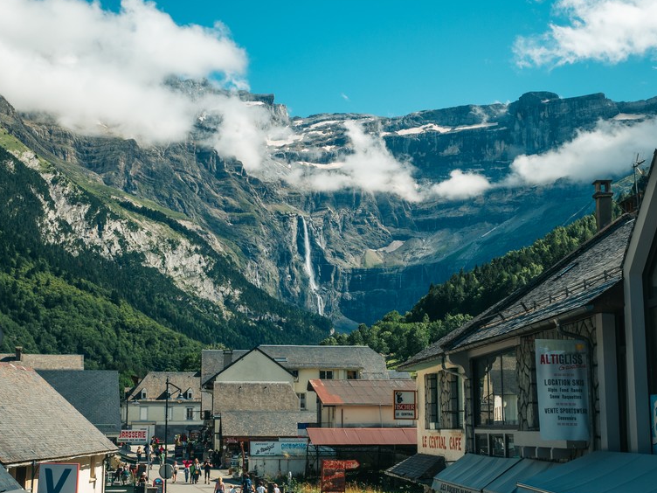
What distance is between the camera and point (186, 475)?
65.3 meters

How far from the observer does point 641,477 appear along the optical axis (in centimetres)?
1427

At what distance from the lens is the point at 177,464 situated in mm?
77033

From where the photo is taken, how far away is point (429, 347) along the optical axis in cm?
3109

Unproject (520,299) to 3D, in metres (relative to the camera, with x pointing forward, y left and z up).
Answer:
(26.32, -5.55, -1.53)

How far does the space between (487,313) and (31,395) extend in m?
15.9

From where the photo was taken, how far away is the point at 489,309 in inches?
1128

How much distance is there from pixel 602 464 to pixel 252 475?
46.7 meters

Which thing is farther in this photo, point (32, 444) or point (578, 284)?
point (32, 444)

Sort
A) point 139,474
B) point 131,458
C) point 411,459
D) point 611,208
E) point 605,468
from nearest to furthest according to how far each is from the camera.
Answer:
point 605,468 → point 611,208 → point 411,459 → point 139,474 → point 131,458

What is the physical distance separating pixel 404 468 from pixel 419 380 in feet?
10.3

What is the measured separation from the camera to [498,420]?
2333 cm

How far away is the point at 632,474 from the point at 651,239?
13.2 feet

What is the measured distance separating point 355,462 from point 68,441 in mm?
17231

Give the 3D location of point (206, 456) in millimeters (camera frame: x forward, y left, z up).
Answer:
(74482, 9993, -17225)

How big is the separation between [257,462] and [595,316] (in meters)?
47.1

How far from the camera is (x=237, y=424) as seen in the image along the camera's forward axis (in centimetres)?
7260

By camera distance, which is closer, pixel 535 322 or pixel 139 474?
pixel 535 322

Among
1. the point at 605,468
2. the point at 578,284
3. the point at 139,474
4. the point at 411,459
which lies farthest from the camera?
the point at 139,474

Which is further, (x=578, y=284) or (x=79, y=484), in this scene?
(x=79, y=484)

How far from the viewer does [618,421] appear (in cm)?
1674

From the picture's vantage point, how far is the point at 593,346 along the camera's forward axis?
57.7 feet

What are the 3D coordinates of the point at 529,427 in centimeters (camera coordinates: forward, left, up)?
(2054, -452, -409)
